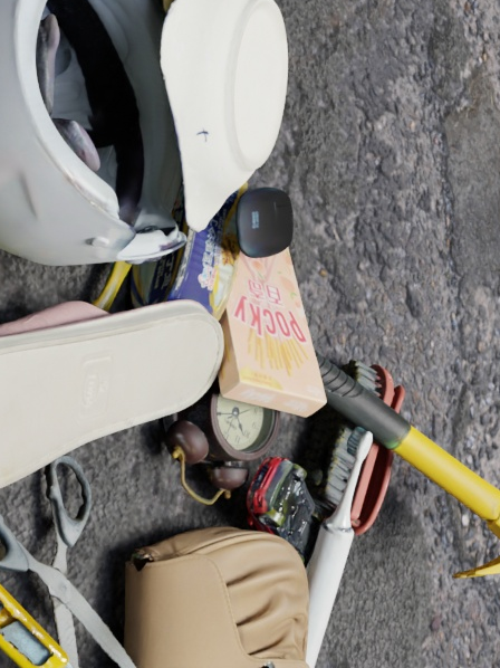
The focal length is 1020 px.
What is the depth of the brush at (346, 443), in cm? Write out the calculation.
Opposite edges: (384, 367), (354, 534)
True size parallel to the image plane ≈ 14.5 cm
Size in the image = √((384 − 354)² + (534 − 367)²) = 170 px
Distance = focal length × true size / size in the image = 1020 × 14.5 / 170 = 87.0 cm
